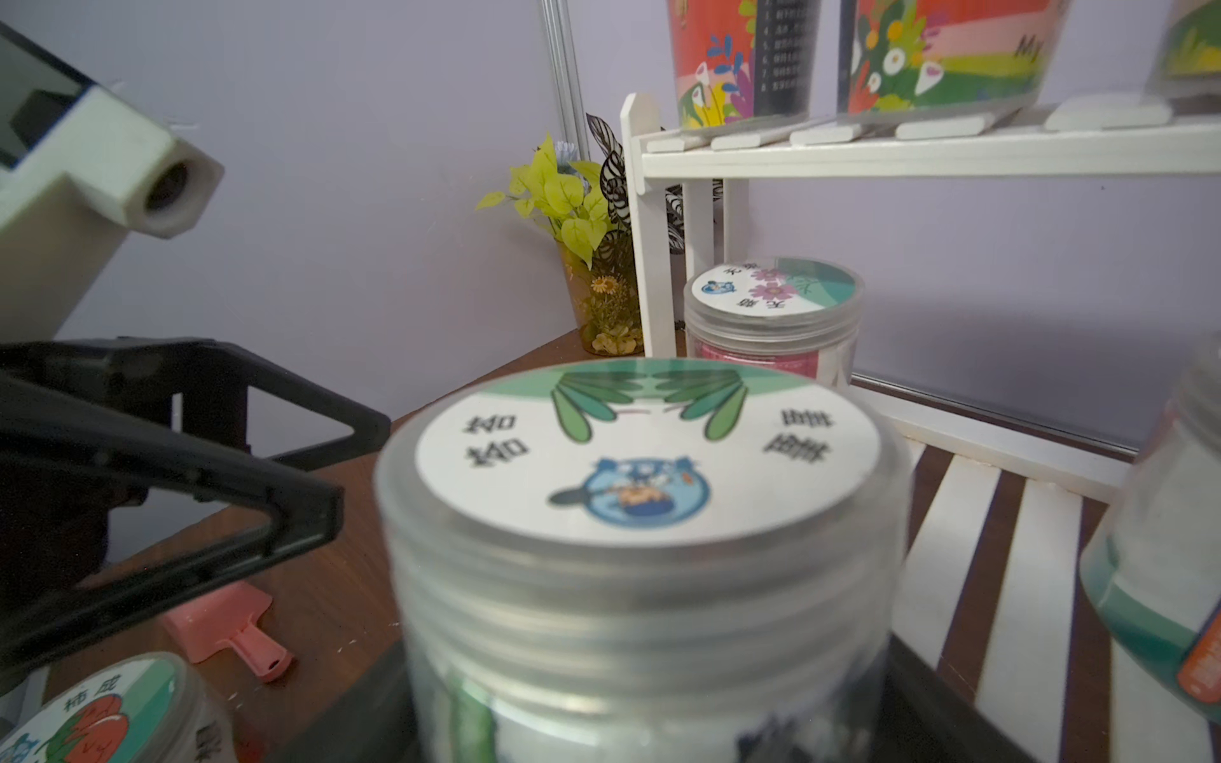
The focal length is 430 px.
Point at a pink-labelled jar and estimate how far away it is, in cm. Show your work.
Pixel: (773, 313)
Edges: (685, 294), (857, 330)
Span in pixels = √((857 − 685)² + (330 − 294)²) = 176 px
Physical span ≈ 8.1 cm
Depth = focal length × physical span / span in pixels = 430 × 8.1 / 176 = 19.8 cm
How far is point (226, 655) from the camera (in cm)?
34.2
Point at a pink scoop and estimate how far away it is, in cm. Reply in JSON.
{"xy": [213, 624], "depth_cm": 35.7}
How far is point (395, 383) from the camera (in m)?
0.622
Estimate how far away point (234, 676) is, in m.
0.328
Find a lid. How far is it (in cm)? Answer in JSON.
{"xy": [133, 711], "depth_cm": 21.4}
